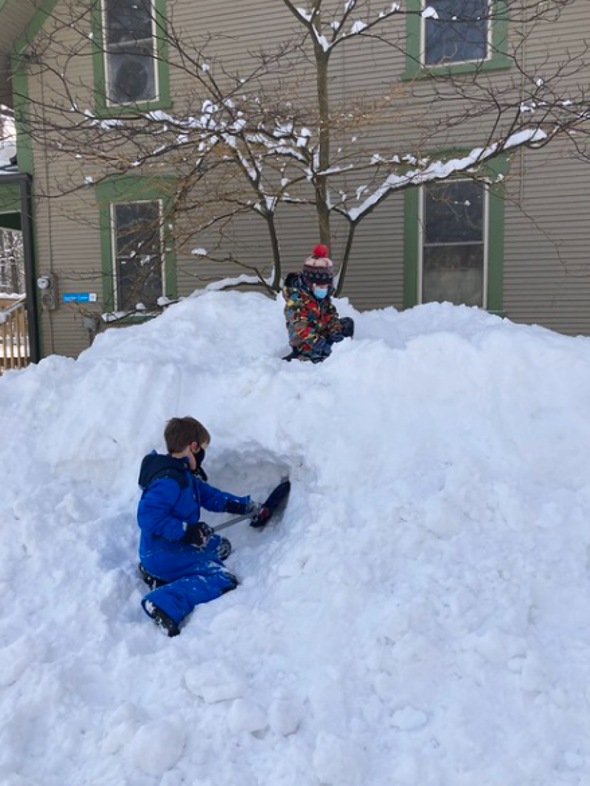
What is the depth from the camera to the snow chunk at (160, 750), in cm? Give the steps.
Edge pixels: (128, 747), (184, 747)
Physical size parallel to the image plane ≈ 21.7 cm
Size in the image = 184 − 128 = 56 px
Focal length ≈ 610 px
Distance from the camera = focal length × physical size / size in the image = 610 × 21.7 / 56 = 236.4 cm
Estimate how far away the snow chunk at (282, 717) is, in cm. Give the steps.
Edge pixels: (284, 698), (284, 736)
Physical size parallel to the image plane ≈ 15.8 cm
Size in the image = 736 − 698 = 38 px
Distance from the camera = focal length × physical size / size in the image = 610 × 15.8 / 38 = 253.6 cm
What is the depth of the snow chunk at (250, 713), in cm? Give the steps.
Edge pixels: (227, 716), (266, 716)
Physical size parallel to the image plane ≈ 16.1 cm
Size in the image = 266 − 227 = 39 px
Distance from the camera = focal length × physical size / size in the image = 610 × 16.1 / 39 = 251.8 cm
